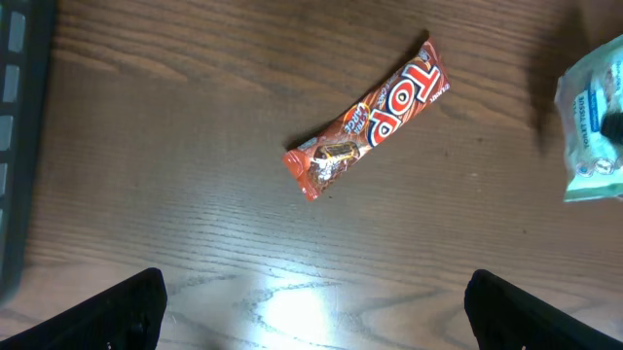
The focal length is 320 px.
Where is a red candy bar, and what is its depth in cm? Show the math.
Pixel: (325, 156)
Endpoints: (297, 179), (442, 62)
Apparent size = sqrt((442 - 297)^2 + (179 - 62)^2) = 186 px
Actual size ≈ 17.0 cm
Distance from the camera = focal length * actual size / apparent size = 320 * 17.0 / 186 = 29.2 cm
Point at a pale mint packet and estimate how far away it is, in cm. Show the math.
Pixel: (589, 93)
Endpoints: (588, 54), (588, 198)
Apparent size = 198 - 54 = 144 px
Actual size ≈ 12.0 cm
Distance from the camera = focal length * actual size / apparent size = 320 * 12.0 / 144 = 26.7 cm
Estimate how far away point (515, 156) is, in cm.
32.6
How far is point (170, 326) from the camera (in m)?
0.32
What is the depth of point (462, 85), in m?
0.31
